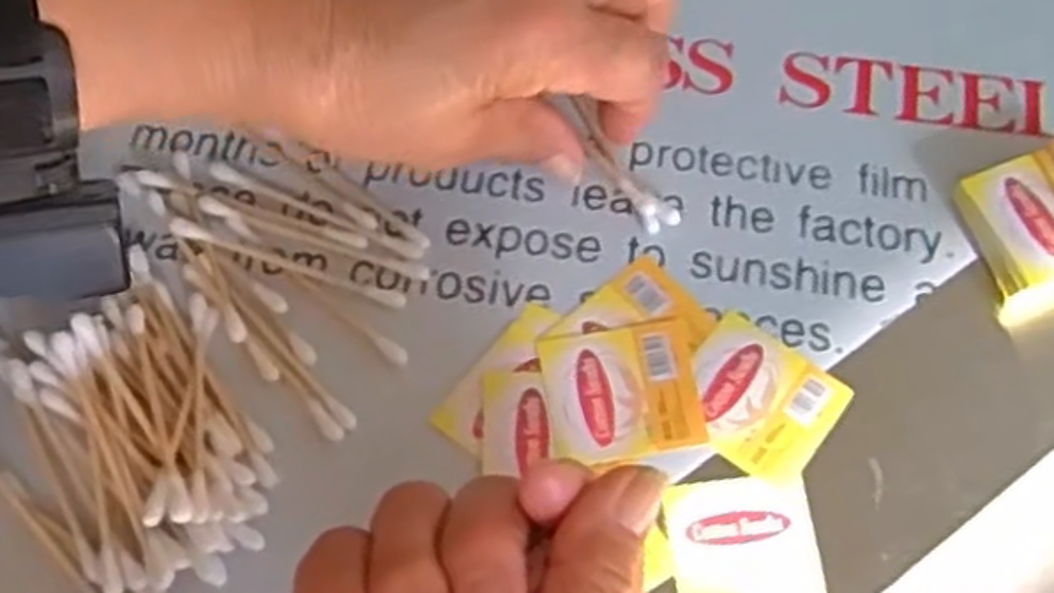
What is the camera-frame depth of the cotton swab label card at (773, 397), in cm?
32.7
